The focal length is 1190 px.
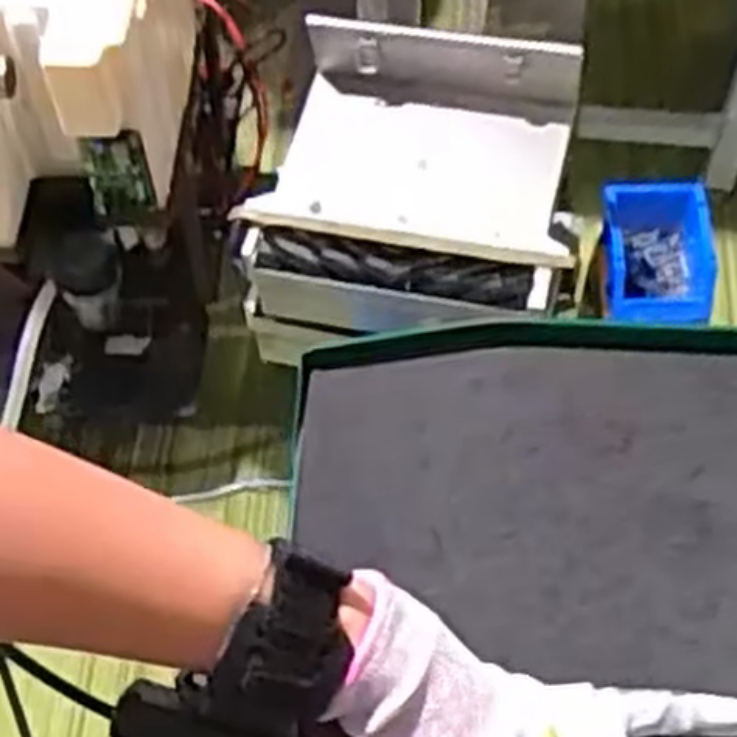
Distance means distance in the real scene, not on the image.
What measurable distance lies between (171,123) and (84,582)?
3.232 feet

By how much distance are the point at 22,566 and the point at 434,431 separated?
21.4 cm

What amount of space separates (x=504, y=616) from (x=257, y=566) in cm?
13.9

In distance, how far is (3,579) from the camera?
31.9cm

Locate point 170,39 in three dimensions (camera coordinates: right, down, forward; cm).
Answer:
(-20.6, -33.3, 125.8)

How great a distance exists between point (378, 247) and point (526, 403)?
69.8cm

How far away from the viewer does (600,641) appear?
448 millimetres

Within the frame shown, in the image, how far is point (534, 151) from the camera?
1257mm

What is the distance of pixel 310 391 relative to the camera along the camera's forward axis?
0.499 meters

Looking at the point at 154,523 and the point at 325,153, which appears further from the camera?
the point at 325,153

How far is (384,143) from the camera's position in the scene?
1.246 meters

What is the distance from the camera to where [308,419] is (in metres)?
0.495

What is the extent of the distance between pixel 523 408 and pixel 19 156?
34.80 inches

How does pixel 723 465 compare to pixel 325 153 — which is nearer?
pixel 723 465

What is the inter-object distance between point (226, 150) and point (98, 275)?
394 mm

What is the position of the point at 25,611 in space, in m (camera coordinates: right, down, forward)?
(-0.099, 0.070, 0.333)

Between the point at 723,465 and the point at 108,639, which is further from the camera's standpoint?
the point at 723,465

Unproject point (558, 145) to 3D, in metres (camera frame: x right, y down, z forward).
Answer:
(0.188, -0.220, 1.252)

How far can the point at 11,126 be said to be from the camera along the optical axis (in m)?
1.163

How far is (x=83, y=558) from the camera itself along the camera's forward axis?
325 mm

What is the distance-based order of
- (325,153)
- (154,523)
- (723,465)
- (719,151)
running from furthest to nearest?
(719,151)
(325,153)
(723,465)
(154,523)

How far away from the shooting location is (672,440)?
489mm

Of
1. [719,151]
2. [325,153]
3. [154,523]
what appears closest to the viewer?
[154,523]
